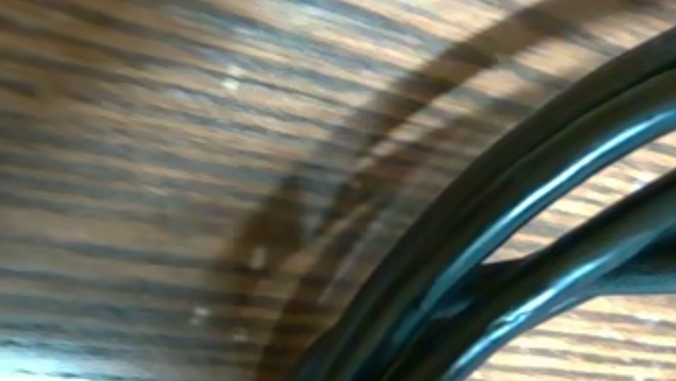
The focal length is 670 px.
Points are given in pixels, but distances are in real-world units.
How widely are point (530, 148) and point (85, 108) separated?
47 millimetres

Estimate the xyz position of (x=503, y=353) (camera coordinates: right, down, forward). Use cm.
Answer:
(2.5, 2.5, 10.3)

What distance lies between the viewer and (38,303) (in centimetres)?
7.5

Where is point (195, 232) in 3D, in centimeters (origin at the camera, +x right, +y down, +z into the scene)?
(-1.7, 0.5, 7.7)

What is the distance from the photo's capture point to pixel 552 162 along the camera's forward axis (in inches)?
2.89

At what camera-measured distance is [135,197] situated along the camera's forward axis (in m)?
0.073

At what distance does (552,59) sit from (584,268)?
0.024 m

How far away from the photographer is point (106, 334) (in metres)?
0.080

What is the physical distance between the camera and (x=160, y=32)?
0.065 m

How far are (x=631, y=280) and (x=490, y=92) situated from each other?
2.7cm

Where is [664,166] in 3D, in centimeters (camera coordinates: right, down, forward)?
(4.3, -0.3, 9.2)

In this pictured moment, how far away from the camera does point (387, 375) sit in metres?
0.077

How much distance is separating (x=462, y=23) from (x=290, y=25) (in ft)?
0.062

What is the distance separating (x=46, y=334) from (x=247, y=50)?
0.136 feet

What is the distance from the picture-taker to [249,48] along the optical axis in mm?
69

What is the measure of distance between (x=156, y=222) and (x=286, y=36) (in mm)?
25

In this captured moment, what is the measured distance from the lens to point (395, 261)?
0.252 feet

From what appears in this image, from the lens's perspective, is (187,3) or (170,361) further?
(170,361)

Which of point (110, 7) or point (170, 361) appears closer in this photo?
point (110, 7)

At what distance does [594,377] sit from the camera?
4.50 inches
